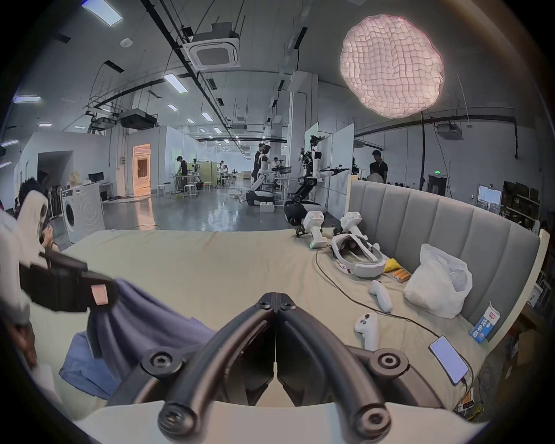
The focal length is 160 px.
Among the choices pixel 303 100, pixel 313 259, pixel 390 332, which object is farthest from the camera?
pixel 303 100

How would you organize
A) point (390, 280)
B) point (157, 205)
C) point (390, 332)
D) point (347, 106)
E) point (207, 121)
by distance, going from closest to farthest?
point (390, 332) → point (390, 280) → point (157, 205) → point (347, 106) → point (207, 121)

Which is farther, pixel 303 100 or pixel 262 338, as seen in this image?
pixel 303 100

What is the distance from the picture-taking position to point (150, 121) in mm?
4480

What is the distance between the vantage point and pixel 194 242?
79.2cm

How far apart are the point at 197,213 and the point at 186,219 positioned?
43.2 centimetres

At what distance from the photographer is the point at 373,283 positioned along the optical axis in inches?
18.60

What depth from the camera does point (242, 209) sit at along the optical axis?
3771 millimetres

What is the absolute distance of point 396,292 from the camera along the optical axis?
0.458 meters

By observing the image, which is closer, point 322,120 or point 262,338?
point 262,338

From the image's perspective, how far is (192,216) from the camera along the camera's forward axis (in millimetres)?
3110

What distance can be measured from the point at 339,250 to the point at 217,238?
2.101 ft

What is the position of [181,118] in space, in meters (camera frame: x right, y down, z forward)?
(-4.318, -4.662, 5.609)

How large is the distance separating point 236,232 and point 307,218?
43.5 cm

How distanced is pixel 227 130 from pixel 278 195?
181.50 inches

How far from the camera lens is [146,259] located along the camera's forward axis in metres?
0.571

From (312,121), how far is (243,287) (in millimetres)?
6334

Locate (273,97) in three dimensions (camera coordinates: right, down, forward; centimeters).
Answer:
(-17.8, -520.1, 558.0)

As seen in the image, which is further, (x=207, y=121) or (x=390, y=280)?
(x=207, y=121)

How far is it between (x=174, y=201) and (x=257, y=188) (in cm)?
272.8

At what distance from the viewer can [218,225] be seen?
8.810 ft

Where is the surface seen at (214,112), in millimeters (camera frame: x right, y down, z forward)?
(-2771, -4760, 5760)

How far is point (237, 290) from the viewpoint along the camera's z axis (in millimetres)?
487
